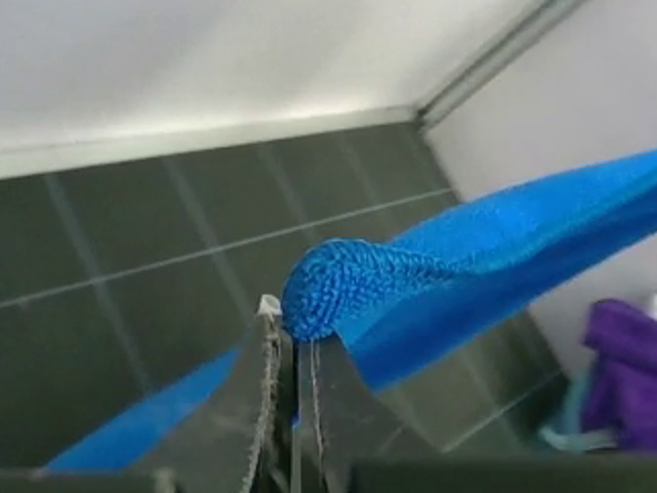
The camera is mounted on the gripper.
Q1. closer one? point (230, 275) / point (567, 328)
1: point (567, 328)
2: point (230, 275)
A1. 2

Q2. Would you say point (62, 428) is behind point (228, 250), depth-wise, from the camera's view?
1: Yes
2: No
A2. 2

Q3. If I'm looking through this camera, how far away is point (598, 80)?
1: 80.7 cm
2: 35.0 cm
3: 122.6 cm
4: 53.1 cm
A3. 1

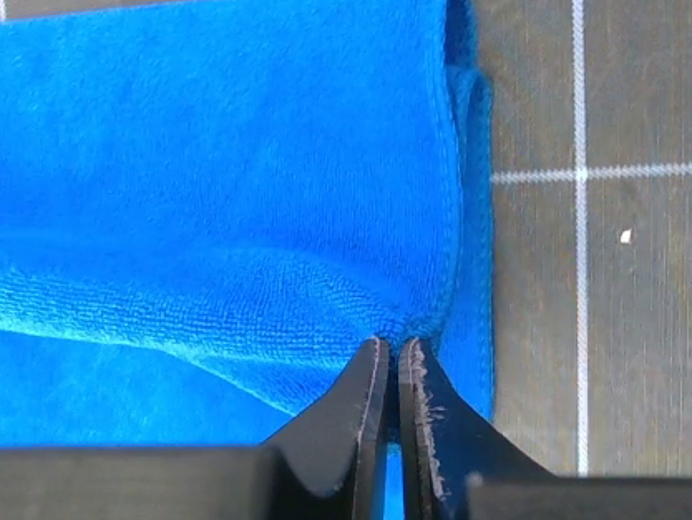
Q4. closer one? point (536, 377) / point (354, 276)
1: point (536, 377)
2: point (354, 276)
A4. 2

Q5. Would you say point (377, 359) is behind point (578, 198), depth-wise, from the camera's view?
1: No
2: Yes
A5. 1

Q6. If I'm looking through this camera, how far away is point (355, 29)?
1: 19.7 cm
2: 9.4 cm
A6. 1

